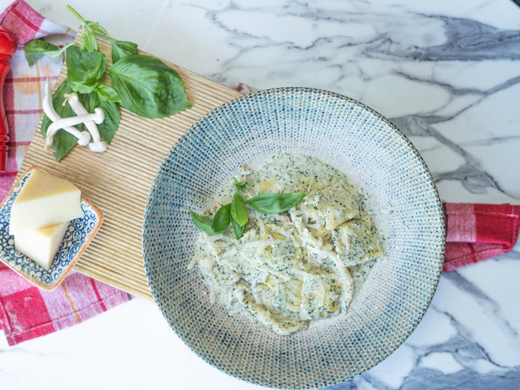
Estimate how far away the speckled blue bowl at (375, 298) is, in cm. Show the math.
Opposite edges: (142, 237), (444, 237)
Actual span ≈ 29.3 cm
Span in the image = 444 − 142 = 302 px
Focal length ≈ 880 px
Depth = focal length × actual span ÷ span in the image = 880 × 29.3 ÷ 302 = 85.4 cm
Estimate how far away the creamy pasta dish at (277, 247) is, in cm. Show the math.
Opposite edges: (197, 243), (383, 244)
Actual span ≈ 18.2 cm
Span in the image = √((383 − 197)² + (244 − 243)²) = 186 px
Depth = focal length × actual span ÷ span in the image = 880 × 18.2 ÷ 186 = 86.1 cm
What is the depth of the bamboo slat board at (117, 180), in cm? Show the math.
Opposite edges: (170, 61), (78, 272)
Actual span ≈ 23.4 cm
Span in the image = √((170 − 78)² + (272 − 61)²) = 230 px
Depth = focal length × actual span ÷ span in the image = 880 × 23.4 ÷ 230 = 89.5 cm
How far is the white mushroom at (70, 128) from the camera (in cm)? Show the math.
Opposite edges: (44, 146), (106, 146)
Actual span ≈ 6.2 cm
Span in the image = 106 − 44 = 62 px
Depth = focal length × actual span ÷ span in the image = 880 × 6.2 ÷ 62 = 88.0 cm
